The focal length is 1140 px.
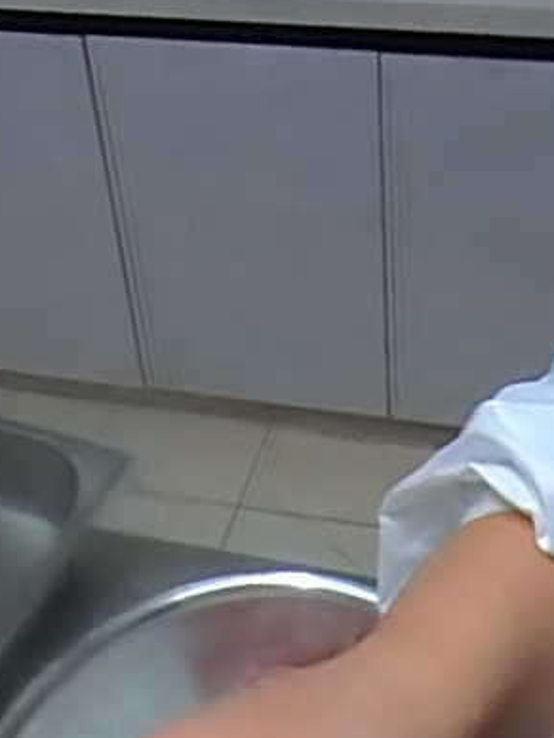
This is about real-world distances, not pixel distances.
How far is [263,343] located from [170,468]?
0.812ft

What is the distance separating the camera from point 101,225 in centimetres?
172.8

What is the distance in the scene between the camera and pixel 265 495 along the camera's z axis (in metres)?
1.846

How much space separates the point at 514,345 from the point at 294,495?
420 millimetres

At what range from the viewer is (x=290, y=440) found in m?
1.880

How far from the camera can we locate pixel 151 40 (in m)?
1.478

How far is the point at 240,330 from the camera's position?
5.927ft

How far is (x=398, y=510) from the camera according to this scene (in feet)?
1.307

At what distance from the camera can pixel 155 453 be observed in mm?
1869

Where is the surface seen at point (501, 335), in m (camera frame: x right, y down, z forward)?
(0.348, -0.052, 1.760)

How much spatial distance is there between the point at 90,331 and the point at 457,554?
61.26 inches

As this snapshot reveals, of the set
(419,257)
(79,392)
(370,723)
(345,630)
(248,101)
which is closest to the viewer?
(370,723)

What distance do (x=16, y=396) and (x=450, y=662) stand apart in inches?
67.47

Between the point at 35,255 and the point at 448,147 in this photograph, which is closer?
the point at 448,147

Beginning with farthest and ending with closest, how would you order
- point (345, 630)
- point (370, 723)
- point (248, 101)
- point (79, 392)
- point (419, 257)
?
point (79, 392)
point (419, 257)
point (248, 101)
point (345, 630)
point (370, 723)

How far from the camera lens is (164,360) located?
187.1 cm

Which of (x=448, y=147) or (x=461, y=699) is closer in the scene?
(x=461, y=699)

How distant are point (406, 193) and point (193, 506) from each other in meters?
0.612

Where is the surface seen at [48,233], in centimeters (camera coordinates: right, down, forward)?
(-34.5, -20.7, 173.1)

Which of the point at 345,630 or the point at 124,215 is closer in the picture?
the point at 345,630

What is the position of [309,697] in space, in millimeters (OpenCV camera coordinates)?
(9, 83, 306)

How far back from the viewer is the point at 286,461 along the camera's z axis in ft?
6.100

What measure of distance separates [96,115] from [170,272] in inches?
11.71
